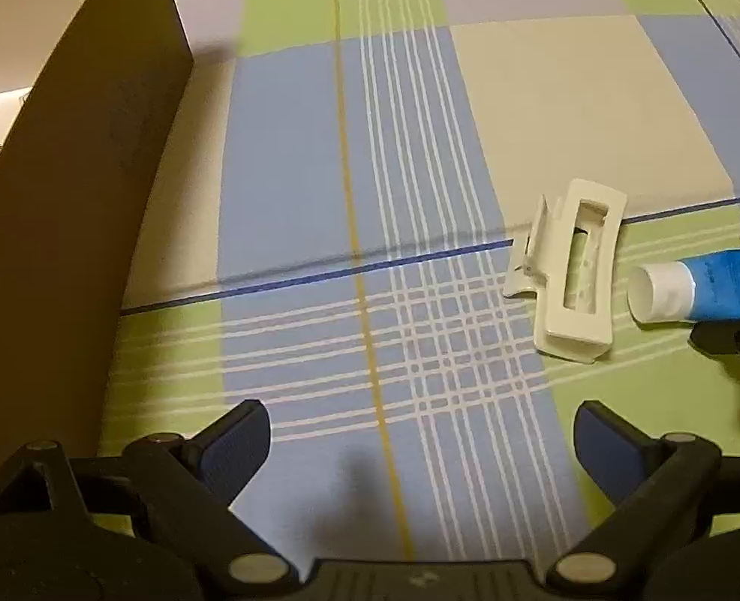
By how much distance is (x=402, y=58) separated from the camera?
1.071 ft

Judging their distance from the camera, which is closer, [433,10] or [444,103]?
[444,103]

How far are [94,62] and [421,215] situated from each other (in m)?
0.176

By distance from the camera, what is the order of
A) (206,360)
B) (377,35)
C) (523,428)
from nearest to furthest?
(523,428) < (206,360) < (377,35)

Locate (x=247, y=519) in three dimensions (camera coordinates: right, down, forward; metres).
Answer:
(-0.053, 0.092, 0.219)

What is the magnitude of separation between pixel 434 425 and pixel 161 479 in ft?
0.524

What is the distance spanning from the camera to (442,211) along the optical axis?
27.5 cm

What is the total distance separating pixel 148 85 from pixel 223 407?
0.584 feet

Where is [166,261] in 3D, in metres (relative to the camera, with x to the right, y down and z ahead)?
(-0.105, -0.019, 0.276)

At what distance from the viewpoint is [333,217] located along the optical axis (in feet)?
0.916

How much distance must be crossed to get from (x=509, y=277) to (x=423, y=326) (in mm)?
46

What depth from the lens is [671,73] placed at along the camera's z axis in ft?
1.016

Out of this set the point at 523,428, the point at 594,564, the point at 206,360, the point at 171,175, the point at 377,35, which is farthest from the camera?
the point at 377,35

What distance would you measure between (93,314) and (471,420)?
6.94 inches

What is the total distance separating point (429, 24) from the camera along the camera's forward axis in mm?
340

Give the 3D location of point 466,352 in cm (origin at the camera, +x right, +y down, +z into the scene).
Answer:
(4.2, 2.3, 24.4)

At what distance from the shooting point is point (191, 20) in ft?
1.192

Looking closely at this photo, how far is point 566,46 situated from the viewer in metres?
0.323

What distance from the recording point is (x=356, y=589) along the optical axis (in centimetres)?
6.0

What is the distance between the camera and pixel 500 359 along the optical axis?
241mm

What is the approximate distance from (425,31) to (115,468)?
332 millimetres

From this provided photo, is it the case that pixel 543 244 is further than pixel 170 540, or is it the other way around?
pixel 543 244

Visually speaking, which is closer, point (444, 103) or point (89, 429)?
point (89, 429)
